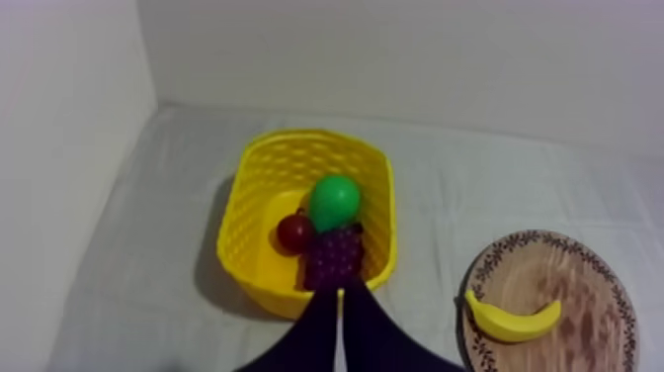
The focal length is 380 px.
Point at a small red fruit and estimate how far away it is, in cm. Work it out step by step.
Pixel: (295, 231)
Edge pixels: (286, 216), (306, 249)
Apparent size = sqrt((306 - 286)^2 + (249 - 216)^2) = 39 px
Actual size: about 4.8 cm
Distance = focal length * actual size / apparent size = 380 * 4.8 / 39 = 46.8 cm
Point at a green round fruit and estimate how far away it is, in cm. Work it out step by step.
Pixel: (335, 195)
Edge pixels: (309, 209), (359, 192)
Apparent size = sqrt((359 - 309)^2 + (209 - 192)^2) = 53 px
Actual size: about 6.7 cm
Distance = focal length * actual size / apparent size = 380 * 6.7 / 53 = 48.0 cm
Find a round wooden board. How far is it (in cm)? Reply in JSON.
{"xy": [536, 269], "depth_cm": 49.5}
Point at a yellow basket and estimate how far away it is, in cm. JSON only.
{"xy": [289, 156], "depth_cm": 51.2}
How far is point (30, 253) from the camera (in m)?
0.36
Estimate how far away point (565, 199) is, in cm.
59.1
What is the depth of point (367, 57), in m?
0.61
